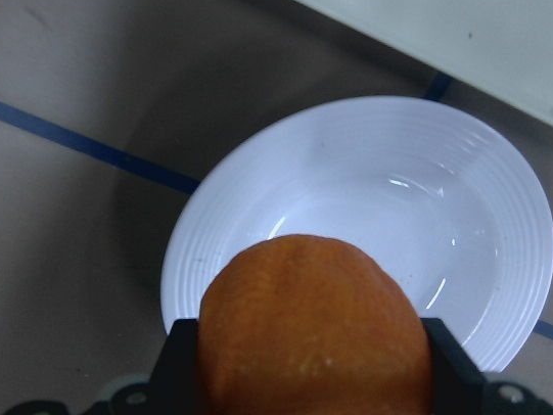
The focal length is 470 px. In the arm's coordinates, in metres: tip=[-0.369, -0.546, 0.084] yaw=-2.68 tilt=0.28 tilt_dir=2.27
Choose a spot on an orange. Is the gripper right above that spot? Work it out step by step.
Orange: at (309, 330)
Spot straight below the gripper: (278, 213)
Offset right in the picture ≈ -0.003 m
Offset up in the picture ≈ 0.030 m (measured parallel to the ground, though from here the point appears below the landing spot)
Picture right, in the arm's axes = (cos(yaw), sin(yaw)) = (cos(-2.68), sin(-2.68)) = (-0.895, -0.445)
Picture up, in the arm's axes = (-sin(yaw), cos(yaw)) = (0.445, -0.895)
Move = offset right × picture right + offset up × picture up = -0.003 × (-0.895, -0.445) + 0.030 × (0.445, -0.895) = (0.016, -0.026) m
Target = tip + move = (-0.369, -0.546) + (0.016, -0.026) = (-0.353, -0.572) m
Distance to move = √(0.016² + (-0.026)²) = 0.031 m
Lined up (within 0.02 m)? 0.031 ≥ 0.02, so no
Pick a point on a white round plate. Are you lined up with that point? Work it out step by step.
White round plate: at (406, 179)
Spot straight below the gripper: (278, 213)
Offset right in the picture ≈ 0.071 m
Offset up in the picture ≈ 0.013 m
Picture right, in the arm's axes = (cos(yaw), sin(yaw)) = (cos(-2.68), sin(-2.68)) = (-0.895, -0.445)
Picture up, in the arm's axes = (-sin(yaw), cos(yaw)) = (0.445, -0.895)
Move = offset right × picture right + offset up × picture up = 0.071 × (-0.895, -0.445) + 0.013 × (0.445, -0.895) = (-0.058, -0.043) m
Target = tip + move = (-0.369, -0.546) + (-0.058, -0.043) = (-0.427, -0.589) m
Distance to move = √((-0.058)² + (-0.043)²) = 0.072 m
Lined up (within 0.02 m)? 0.072 ≥ 0.02, so no
